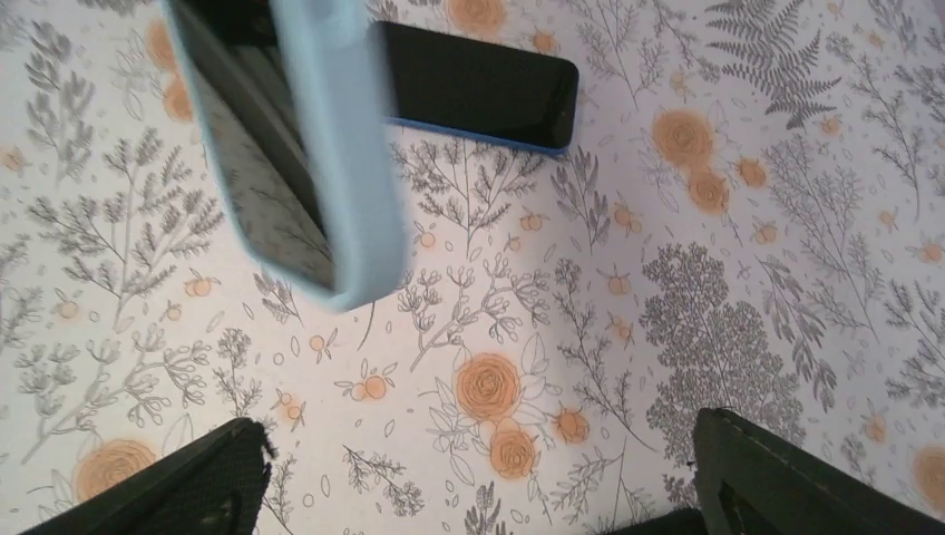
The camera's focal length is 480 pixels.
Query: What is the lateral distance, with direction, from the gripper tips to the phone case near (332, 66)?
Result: left 2.0 cm
